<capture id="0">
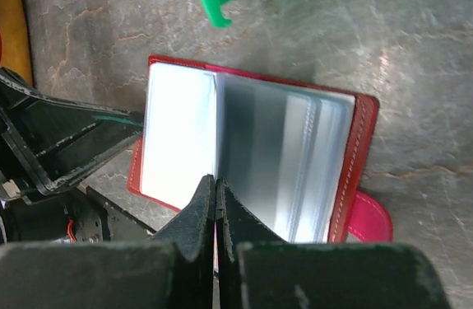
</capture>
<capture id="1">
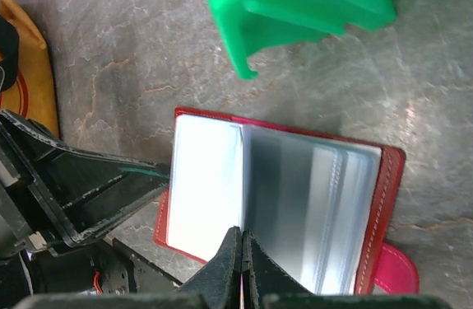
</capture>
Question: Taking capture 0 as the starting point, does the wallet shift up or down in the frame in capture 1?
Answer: Down

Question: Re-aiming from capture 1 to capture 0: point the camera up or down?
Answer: Down

